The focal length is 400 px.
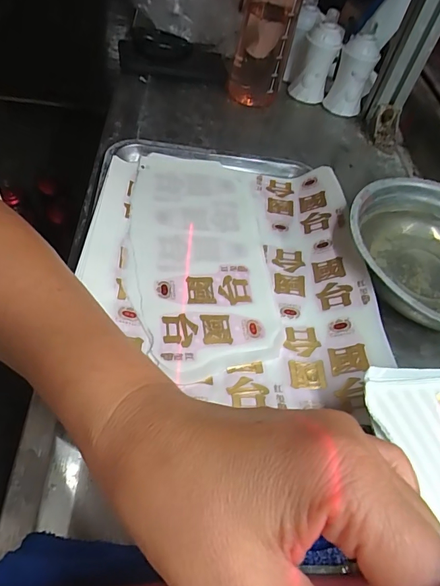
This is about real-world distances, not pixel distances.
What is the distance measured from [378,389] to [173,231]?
243mm

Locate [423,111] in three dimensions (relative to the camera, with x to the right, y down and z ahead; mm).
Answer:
(333, -298, 663)

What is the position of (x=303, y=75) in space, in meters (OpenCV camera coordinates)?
(0.131, -0.341, 0.632)

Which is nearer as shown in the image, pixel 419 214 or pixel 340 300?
pixel 340 300

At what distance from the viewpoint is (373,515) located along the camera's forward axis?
0.354ft

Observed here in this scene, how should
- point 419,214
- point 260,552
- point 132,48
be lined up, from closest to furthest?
1. point 260,552
2. point 419,214
3. point 132,48

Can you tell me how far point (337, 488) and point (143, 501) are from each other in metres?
0.060

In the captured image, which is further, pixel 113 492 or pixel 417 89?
pixel 417 89

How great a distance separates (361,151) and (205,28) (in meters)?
0.341

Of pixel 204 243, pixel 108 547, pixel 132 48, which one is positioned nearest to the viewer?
pixel 108 547

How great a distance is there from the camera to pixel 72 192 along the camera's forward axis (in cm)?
165.8

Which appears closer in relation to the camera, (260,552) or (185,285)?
(260,552)

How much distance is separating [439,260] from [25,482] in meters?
0.452

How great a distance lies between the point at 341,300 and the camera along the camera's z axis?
38.5 centimetres

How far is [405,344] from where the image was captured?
1.313ft

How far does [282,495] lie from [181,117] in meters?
0.535

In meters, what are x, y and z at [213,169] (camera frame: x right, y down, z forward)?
(-0.008, -0.148, 0.485)

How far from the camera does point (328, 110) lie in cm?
64.0

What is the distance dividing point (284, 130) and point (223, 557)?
1.931 feet

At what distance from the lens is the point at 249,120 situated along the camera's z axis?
1.948ft

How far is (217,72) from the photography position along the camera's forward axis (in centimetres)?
64.6

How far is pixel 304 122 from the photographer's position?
624mm

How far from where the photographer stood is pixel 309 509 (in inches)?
4.45
